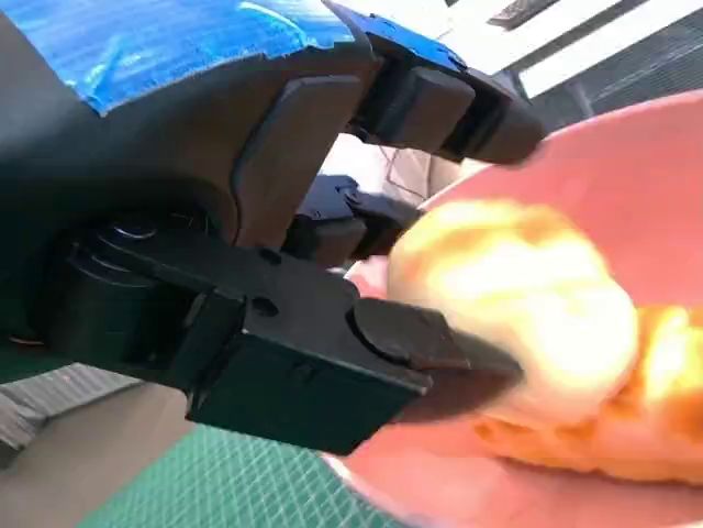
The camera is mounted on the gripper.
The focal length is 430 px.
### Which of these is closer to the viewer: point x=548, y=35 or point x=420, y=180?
point x=548, y=35

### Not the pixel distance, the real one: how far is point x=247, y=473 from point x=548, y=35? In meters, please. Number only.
0.865

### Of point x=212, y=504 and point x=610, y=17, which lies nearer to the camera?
point x=212, y=504

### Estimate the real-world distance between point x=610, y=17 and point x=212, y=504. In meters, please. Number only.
0.941

